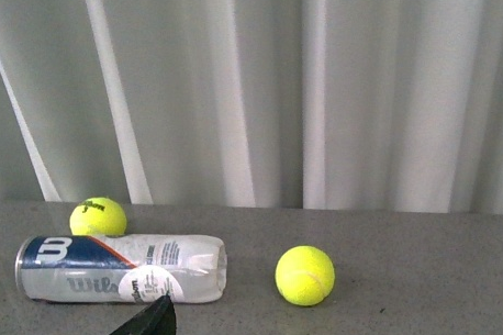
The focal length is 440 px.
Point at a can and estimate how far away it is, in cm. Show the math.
Pixel: (89, 268)
Opposite edges: (120, 236), (120, 301)
Apparent span = 301 - 236 = 65 px
Physical span ≈ 7.3 cm
Distance = focal length * physical span / apparent span = 440 * 7.3 / 65 = 49.4 cm
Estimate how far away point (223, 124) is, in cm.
63.6
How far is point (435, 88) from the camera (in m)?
0.60
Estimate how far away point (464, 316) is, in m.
0.49
